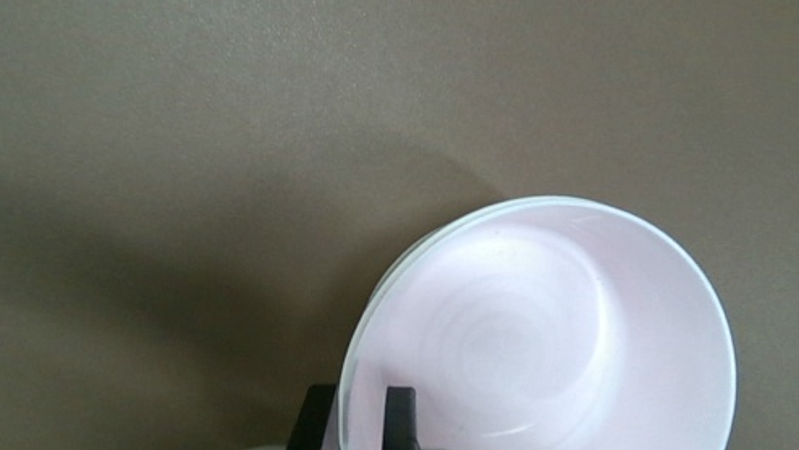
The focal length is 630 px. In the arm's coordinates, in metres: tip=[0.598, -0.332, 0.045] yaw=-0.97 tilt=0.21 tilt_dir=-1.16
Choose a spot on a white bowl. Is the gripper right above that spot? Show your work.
White bowl: pixel (553, 332)
Where the gripper would land: (350, 389)
Offset right in the picture ≈ 0.074 m
Offset up in the picture ≈ 0.003 m
Picture right, in the arm's axes = (cos(yaw), sin(yaw)) = (cos(-0.97), sin(-0.97)) = (0.565, -0.825)
Picture up, in the arm's axes = (-sin(yaw), cos(yaw)) = (0.825, 0.565)
Move = offset right × picture right + offset up × picture up = 0.074 × (0.565, -0.825) + 0.003 × (0.825, 0.565) = (0.044, -0.059) m
Target = tip + move = (0.598, -0.332) + (0.044, -0.059) = (0.642, -0.391) m
Length of the move = √(0.044² + (-0.059)²) = 0.074 m
Lined up (within 0.02 m)? 0.074 ≥ 0.02, so no
